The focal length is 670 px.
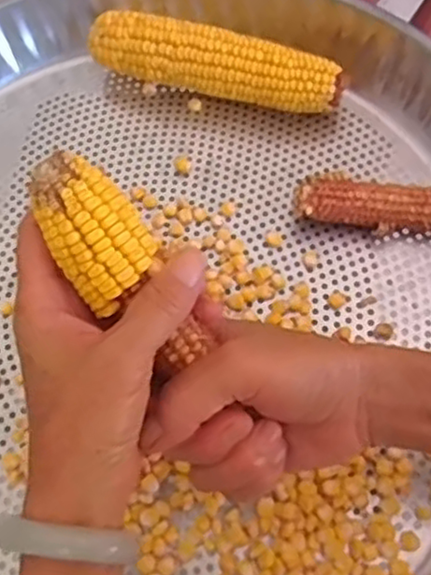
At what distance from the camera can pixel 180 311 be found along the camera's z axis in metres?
0.289

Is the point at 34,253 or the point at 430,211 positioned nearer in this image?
the point at 34,253

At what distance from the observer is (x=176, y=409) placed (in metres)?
0.294

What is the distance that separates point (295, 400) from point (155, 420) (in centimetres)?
6.2

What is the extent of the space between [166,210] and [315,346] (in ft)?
0.671

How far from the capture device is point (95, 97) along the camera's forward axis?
525 millimetres

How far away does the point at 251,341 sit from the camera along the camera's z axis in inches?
11.79

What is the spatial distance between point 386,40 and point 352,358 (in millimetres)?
275

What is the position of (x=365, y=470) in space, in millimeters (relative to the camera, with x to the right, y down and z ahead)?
(87, 106, 405)

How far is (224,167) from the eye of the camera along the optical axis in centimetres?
49.3

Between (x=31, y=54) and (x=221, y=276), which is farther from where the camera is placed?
(x=31, y=54)

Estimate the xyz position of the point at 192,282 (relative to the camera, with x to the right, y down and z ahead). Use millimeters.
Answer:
(-10, -2, 296)

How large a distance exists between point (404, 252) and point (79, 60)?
0.305 meters

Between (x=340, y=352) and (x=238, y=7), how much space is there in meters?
0.320

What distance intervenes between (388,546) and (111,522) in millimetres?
180

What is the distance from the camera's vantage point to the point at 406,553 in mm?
386

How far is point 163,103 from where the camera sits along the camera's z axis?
518mm

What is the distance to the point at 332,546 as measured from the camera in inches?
15.14

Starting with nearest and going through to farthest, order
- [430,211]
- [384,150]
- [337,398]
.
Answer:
[337,398], [430,211], [384,150]

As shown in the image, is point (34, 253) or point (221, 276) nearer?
point (34, 253)

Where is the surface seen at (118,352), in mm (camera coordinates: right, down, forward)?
(-39, 26, 276)

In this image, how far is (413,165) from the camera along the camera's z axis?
0.483 metres

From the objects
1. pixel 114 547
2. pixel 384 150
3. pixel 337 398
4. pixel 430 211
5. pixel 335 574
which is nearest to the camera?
pixel 114 547
